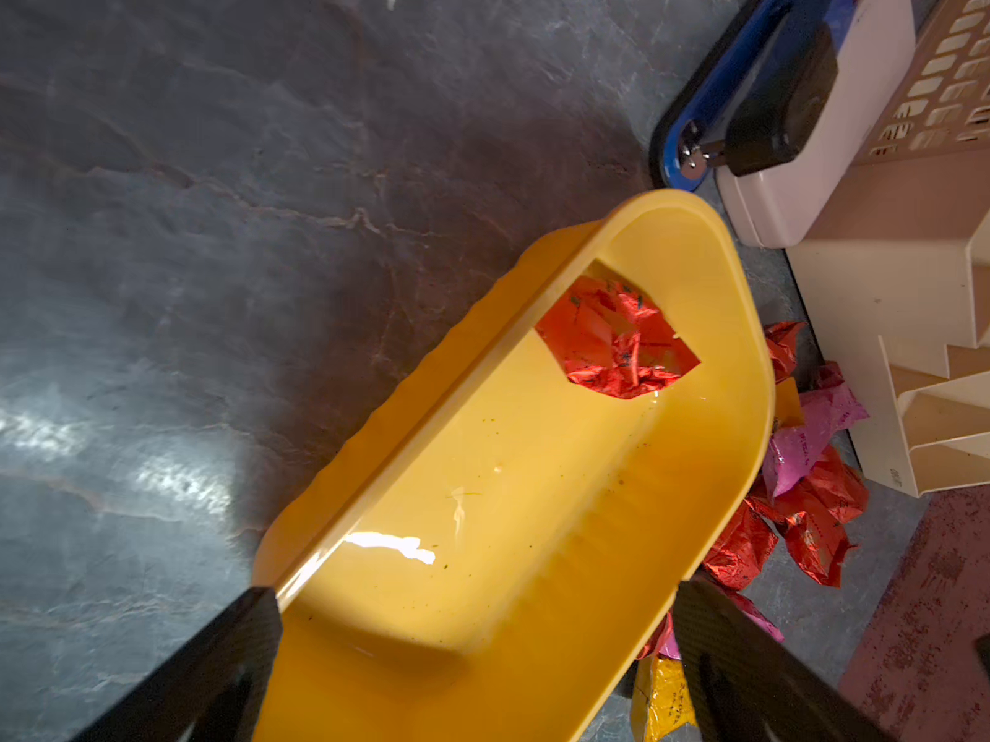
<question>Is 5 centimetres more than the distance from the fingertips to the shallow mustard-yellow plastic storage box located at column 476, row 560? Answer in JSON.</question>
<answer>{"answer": false}</answer>
